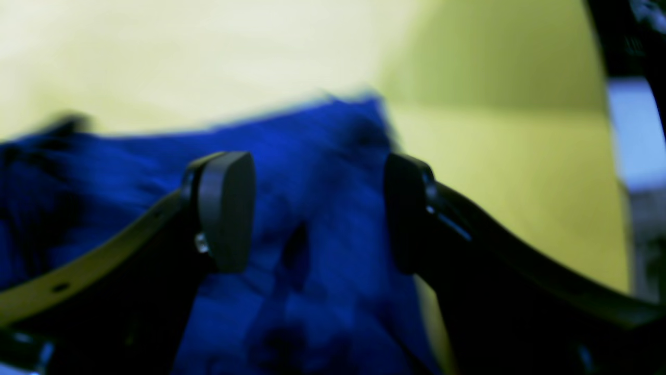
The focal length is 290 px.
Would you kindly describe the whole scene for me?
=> Two dark gripper fingers reach in from the lower corners, over a rumpled piece of blue cloth on a pale yellowish surface. The picture is rather blurry, and there is a dark area with a pale patch towards the upper right.
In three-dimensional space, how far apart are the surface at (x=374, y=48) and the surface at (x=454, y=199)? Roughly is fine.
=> 154 mm
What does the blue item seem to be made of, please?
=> It seems to be made of soft fabric.
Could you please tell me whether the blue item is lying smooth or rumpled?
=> The blue item is rumpled, with visible folds and creases.
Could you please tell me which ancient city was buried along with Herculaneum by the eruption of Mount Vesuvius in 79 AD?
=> The city of Pompeii
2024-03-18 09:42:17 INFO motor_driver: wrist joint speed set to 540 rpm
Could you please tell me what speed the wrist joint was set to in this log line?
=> The wrist joint speed was set to 540 rpm.
